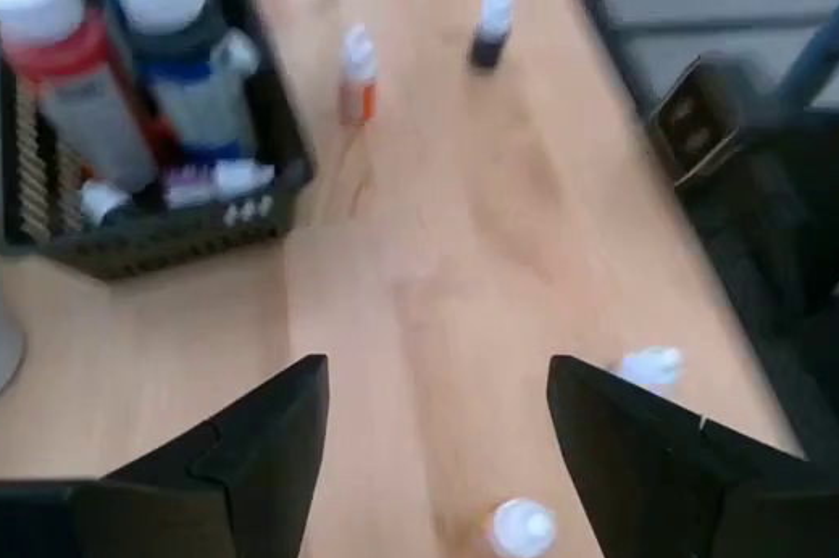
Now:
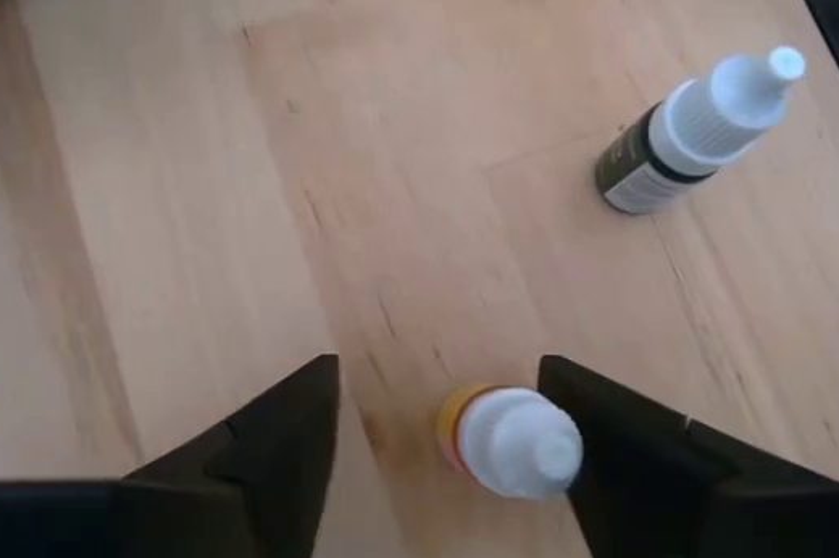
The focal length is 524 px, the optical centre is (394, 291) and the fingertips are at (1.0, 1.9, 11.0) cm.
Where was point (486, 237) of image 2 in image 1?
[519, 418]
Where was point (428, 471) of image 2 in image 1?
[468, 556]
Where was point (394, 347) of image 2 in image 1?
[459, 476]
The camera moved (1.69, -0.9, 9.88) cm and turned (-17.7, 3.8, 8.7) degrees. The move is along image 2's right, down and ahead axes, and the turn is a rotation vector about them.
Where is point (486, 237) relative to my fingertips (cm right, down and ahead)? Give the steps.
Match in image 1: (519, 418)
Lens distortion: small
Without the rotation = (519, 418) rotated by (17.7, -3.8, -8.7) degrees = (485, 237)
Parallax in x = 485 − 486 = -1 px, too small to triangulate
Depth ≈ 12.5 cm
Right of the camera = (x − centre x) × depth / focal length = (486 − 394) × 12.5 / 524 = 2.2 cm
Down from the camera = (y − centre y) × depth / focal length = (237 − 291) × 12.5 / 524 = -1.3 cm
Offset = (right, down, depth) − fingertips = (2.2, -1.3, 12.5) − (1.0, 1.9, 11.0) = (1.2, -3.2, 1.5) cm
Between the fingers? no
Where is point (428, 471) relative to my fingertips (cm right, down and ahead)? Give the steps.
Match in image 1: (468, 556)
Lens distortion: small
Without the rotation = (468, 556) rotated by (17.7, -3.8, -8.7) degrees = (451, 364)
Parallax in y = 364 − 471 = -107 px
Pixels from centre = 364 − 291 = 73 px
Depth = (focal length × move down − pixels from centre × move ahead) / parallax = (524 × (-0.9) − 73 × 9.88) / (-107) = (-471.6 − 721.24) / (-107) = -1192.84 / (-107) = 11.1 cm
Right of the camera = (x − centre x) × depth / focal length = (428 − 394) × 11.1 / 524 = 0.7 cm
Down from the camera = (y − centre y) × depth / focal length = (471 − 291) × 11.1 / 524 = 3.8 cm
Offset = (right, down, depth) − fingertips = (0.7, 3.8, 11.1) − (1.0, 1.9, 11.0) = (-0.3, 1.9, 0.1) cm
Between the fingers? no
